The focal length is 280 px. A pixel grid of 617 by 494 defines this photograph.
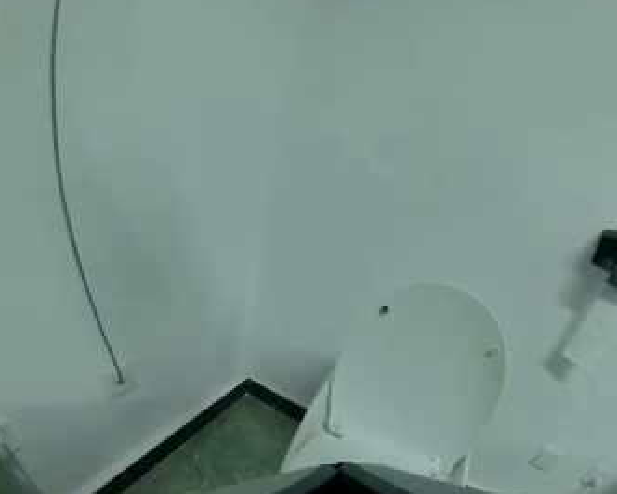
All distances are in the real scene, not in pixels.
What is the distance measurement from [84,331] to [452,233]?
0.951m

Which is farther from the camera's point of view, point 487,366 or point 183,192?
point 183,192

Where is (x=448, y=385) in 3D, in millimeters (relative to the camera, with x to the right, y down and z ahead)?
(300, 278, 497)

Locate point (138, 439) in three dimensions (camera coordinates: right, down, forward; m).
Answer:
(-0.542, 0.548, 0.649)

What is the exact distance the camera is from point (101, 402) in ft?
1.790

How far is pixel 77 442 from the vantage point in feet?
1.557

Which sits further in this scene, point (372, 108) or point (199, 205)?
point (372, 108)

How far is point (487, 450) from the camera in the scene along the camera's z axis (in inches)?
27.05

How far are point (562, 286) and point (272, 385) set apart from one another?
1.115 meters

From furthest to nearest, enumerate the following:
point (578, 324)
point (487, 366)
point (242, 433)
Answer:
point (242, 433) → point (578, 324) → point (487, 366)

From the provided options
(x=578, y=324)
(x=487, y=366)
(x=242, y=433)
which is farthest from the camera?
(x=242, y=433)

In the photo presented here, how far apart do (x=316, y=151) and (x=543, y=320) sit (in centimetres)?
85.1

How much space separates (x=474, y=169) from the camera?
2.355 ft

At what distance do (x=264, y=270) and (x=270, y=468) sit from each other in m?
0.739

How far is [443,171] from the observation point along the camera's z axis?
29.79 inches

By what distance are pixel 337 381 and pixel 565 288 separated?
0.686m

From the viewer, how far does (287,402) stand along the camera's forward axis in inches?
41.67

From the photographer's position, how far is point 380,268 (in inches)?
33.66

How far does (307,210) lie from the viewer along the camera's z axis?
95.3 cm

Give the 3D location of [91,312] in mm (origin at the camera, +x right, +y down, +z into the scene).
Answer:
(-476, 114, 524)

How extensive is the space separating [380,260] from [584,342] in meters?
0.651

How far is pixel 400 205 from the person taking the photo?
818 mm

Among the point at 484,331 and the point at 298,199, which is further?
the point at 298,199
